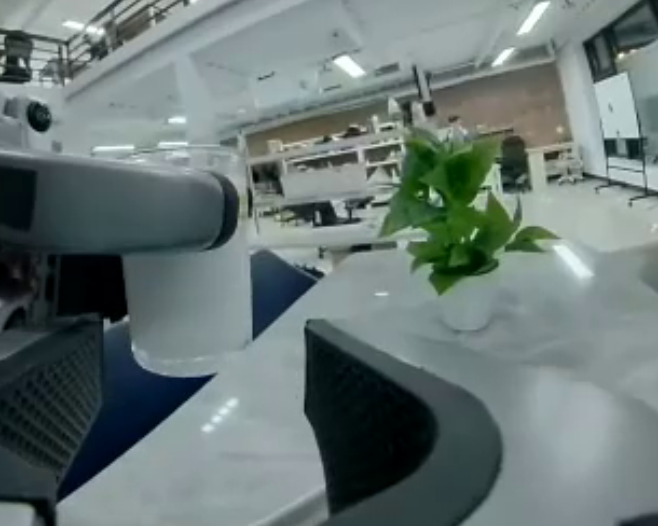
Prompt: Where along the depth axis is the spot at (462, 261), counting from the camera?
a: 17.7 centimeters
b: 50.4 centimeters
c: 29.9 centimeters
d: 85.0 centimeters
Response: b

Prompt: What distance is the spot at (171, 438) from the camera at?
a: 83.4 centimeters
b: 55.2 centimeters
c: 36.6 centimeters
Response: c

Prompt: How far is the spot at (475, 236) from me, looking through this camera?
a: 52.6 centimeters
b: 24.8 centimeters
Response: a

